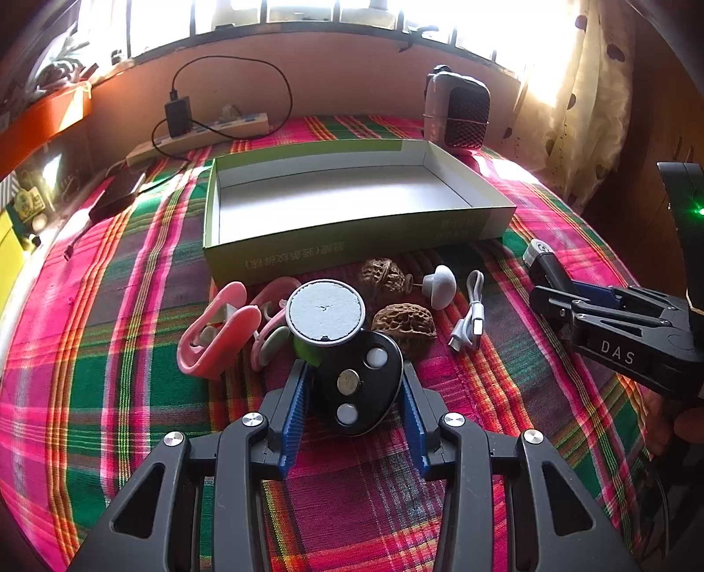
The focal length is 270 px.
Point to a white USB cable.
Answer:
[469, 317]

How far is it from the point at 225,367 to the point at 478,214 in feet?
0.634

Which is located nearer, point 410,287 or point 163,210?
point 410,287

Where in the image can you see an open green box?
(352, 247)

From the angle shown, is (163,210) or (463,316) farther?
(163,210)

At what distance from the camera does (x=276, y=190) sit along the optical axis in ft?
0.761

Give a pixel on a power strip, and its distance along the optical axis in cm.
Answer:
(198, 132), 32.2 cm

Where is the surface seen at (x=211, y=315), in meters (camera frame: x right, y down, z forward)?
(-0.064, 0.007, 0.112)

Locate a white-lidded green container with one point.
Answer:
(326, 310)

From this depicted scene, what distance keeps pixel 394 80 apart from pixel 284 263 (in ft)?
1.783

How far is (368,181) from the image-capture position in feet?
0.834

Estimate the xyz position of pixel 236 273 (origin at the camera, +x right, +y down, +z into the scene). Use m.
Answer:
(-0.066, -0.015, 0.145)

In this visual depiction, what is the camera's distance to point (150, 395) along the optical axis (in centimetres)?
10.8

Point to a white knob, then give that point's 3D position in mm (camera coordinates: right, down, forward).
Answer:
(440, 286), at (49, -7, 143)

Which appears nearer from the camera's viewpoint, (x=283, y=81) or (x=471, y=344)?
(x=471, y=344)

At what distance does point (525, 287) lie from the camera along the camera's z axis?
0.181m

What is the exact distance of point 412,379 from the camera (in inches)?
3.99

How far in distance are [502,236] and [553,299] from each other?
9.6 centimetres

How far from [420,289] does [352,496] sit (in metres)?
0.123

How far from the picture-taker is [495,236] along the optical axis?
0.214m

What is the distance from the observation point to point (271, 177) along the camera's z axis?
0.811ft

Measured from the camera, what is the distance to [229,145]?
32.8 cm
